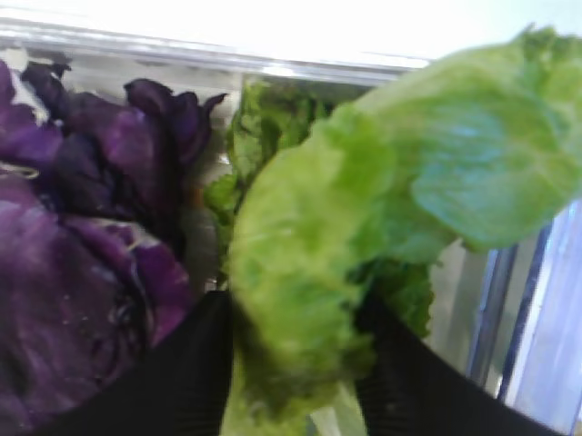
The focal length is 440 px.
State the up/down offset of the light green lettuce at (309, 291) from the gripper's pointing line in the gripper frame. [inches] -> up 1.1
The light green lettuce at (309, 291) is how far from the camera? [inches] Leave out the unit. -> 3.4
